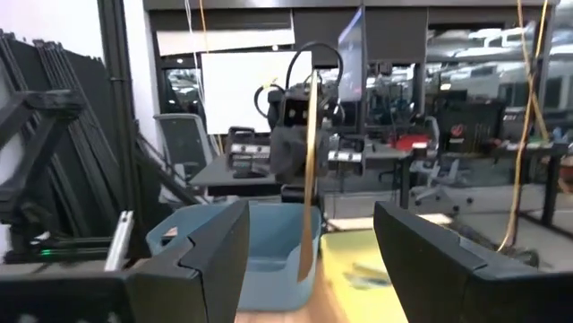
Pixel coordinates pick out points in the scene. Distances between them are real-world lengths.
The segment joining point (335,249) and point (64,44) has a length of 3128mm.
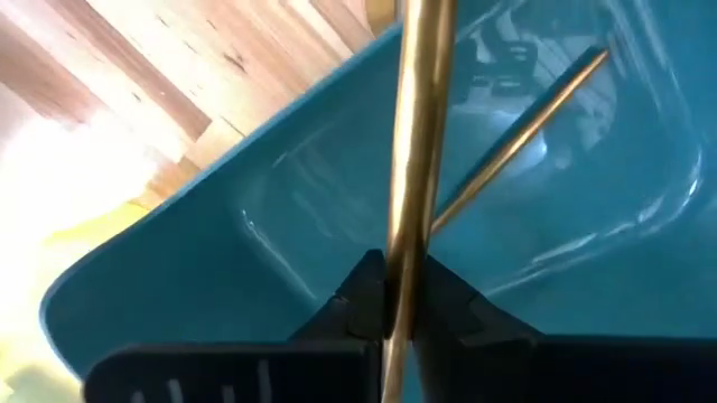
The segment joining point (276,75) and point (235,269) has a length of 113mm.
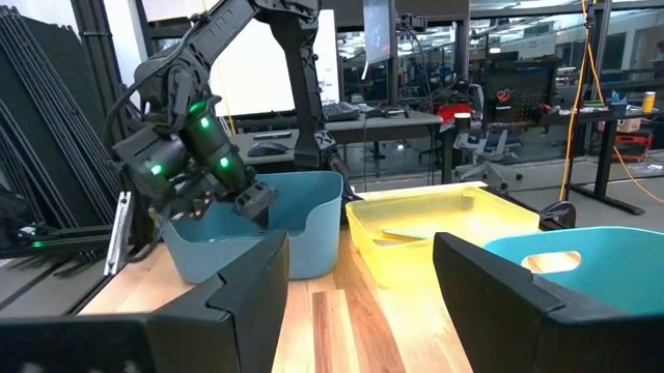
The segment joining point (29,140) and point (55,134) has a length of 187mm.
